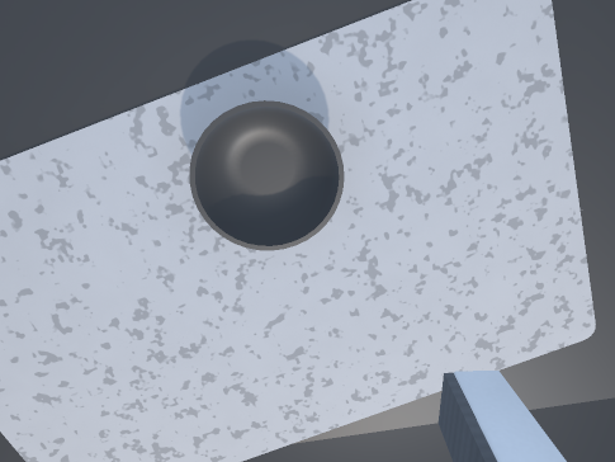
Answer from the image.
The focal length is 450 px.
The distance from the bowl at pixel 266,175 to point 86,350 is 7.0 inches.
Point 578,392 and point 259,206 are 12.1 inches apart.
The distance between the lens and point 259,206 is 11.1 inches.
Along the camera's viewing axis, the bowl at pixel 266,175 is 10.9 inches out.
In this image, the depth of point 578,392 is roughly 14.6 inches.
